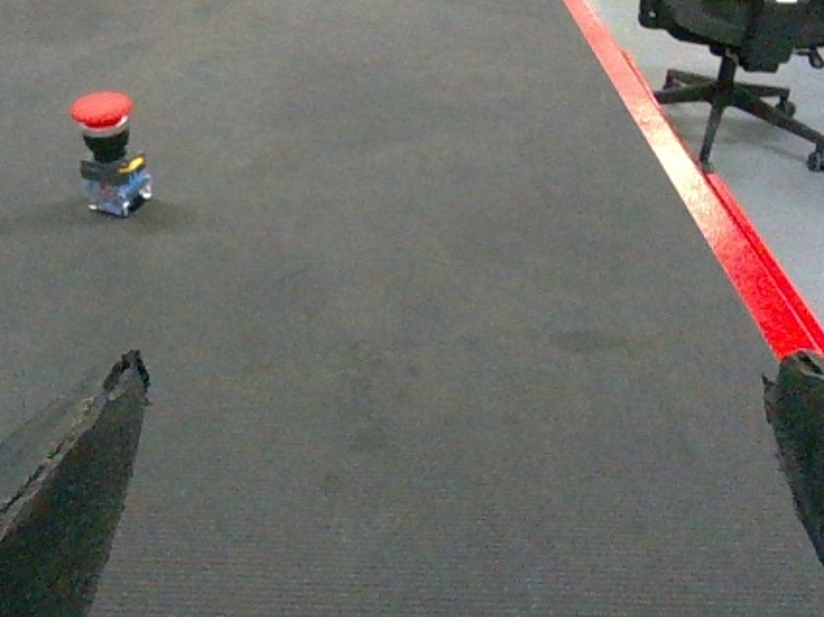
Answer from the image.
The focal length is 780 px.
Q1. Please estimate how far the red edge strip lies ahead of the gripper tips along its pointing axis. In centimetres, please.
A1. 29.8 cm

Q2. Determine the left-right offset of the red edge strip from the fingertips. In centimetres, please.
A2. right 22.3 cm

